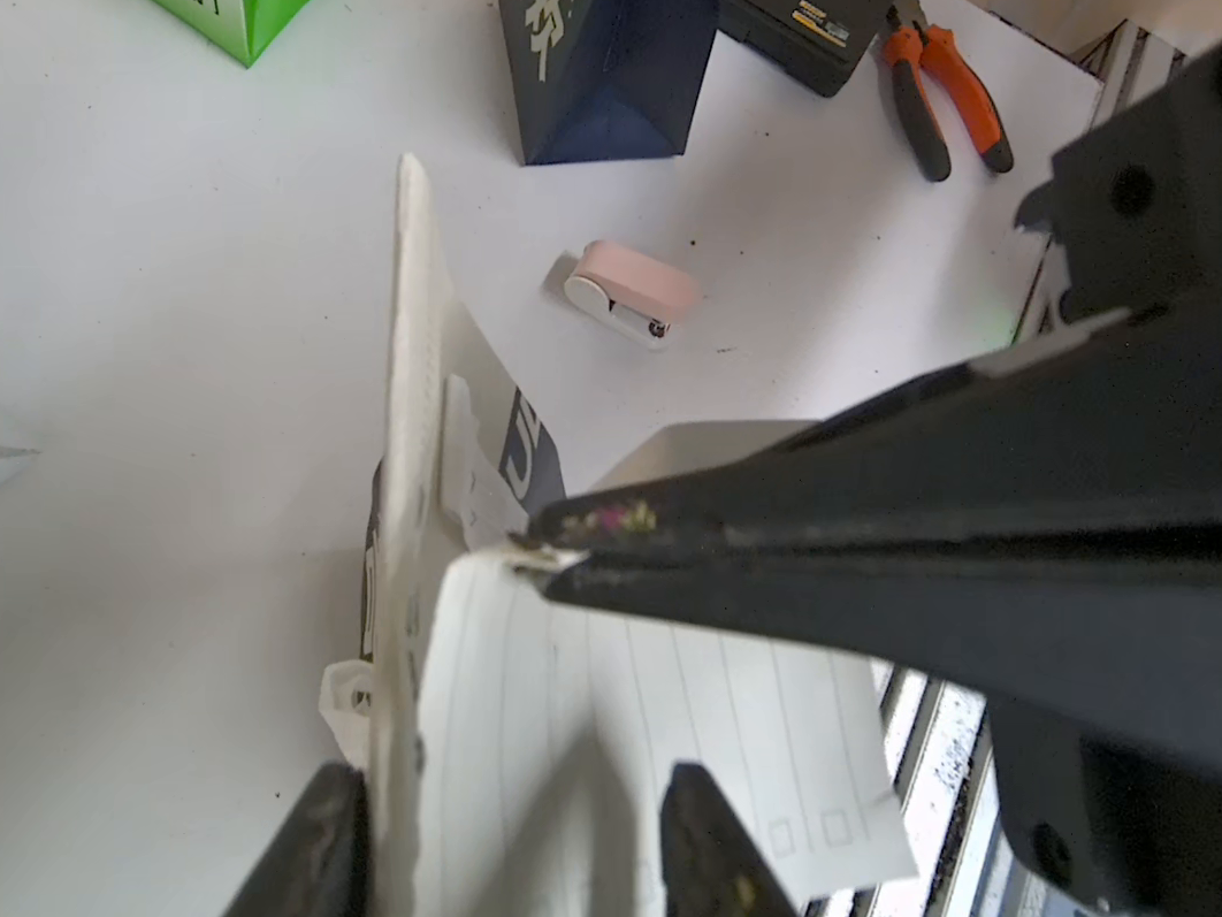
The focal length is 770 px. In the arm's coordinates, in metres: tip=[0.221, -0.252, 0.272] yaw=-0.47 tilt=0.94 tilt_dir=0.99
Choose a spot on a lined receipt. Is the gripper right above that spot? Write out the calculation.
Lined receipt: at (672, 730)
Where the gripper would land: (514, 803)
Gap right in the picture ~ 0.029 m
Gap up in the picture ~ 0.008 m
Picture right, in the arm's axes = (cos(yaw), sin(yaw)) = (cos(-0.47), sin(-0.47)) = (0.892, -0.453)
Picture up, in the arm's axes = (-sin(yaw), cos(yaw)) = (0.453, 0.892)
Move = gap right * picture right + gap up * picture up = 0.029 * (0.892, -0.453) + 0.008 * (0.453, 0.892) = (0.029, -0.006) m
Goal = tip + move = (0.221, -0.252) + (0.029, -0.006) = (0.250, -0.258) m
Distance to move = sqrt(0.029**2 + (-0.006)**2) = 0.030 m
Lined up (within 0.02 m)? 0.030 >= 0.02, so no
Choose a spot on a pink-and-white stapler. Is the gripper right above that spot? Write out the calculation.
Pink-and-white stapler: at (628, 289)
Where the gripper would land: (514, 803)
Gap right in the picture ~ 0.090 m
Gap up in the picture ~ 0.206 m
Picture right, in the arm's axes = (cos(yaw), sin(yaw)) = (cos(-0.47), sin(-0.47)) = (0.892, -0.453)
Picture up, in the arm's axes = (-sin(yaw), cos(yaw)) = (0.453, 0.892)
Move = gap right * picture right + gap up * picture up = 0.090 * (0.892, -0.453) + 0.206 * (0.453, 0.892) = (0.174, 0.143) m
Goal = tip + move = (0.221, -0.252) + (0.174, 0.143) = (0.395, -0.109) m
Distance to move = sqrt(0.174**2 + 0.143**2) = 0.225 m
Lined up (within 0.02 m)? 0.225 >= 0.02, so no
